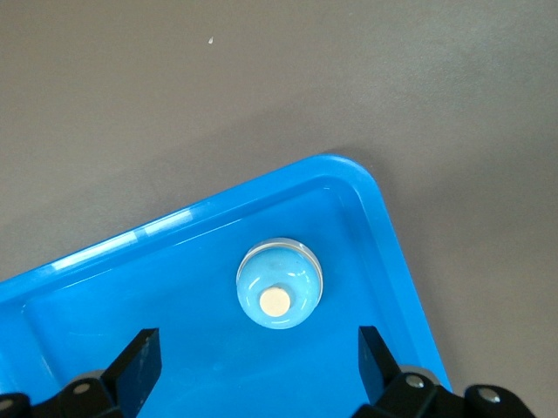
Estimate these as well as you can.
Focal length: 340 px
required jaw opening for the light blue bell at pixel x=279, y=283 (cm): 6.1
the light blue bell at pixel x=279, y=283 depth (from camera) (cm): 22.1
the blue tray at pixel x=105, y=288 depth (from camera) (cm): 27.4
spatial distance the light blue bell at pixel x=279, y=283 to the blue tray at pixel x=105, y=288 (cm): 15.3
